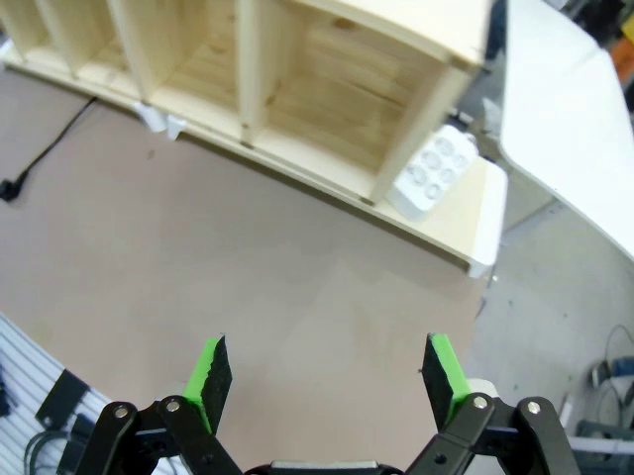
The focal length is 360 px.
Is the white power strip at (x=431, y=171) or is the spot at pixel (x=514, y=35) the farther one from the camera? the spot at pixel (x=514, y=35)
